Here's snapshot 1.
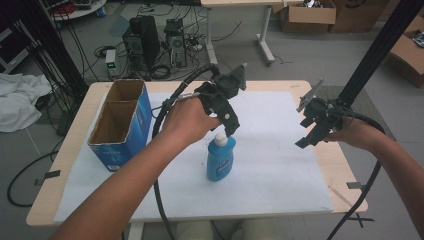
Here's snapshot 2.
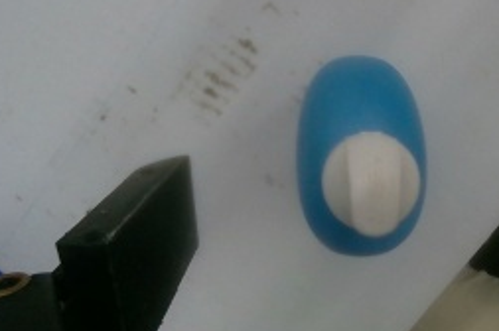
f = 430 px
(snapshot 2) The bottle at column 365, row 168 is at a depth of 13.5 centimeters.
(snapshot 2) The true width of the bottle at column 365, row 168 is 5.0 centimeters.
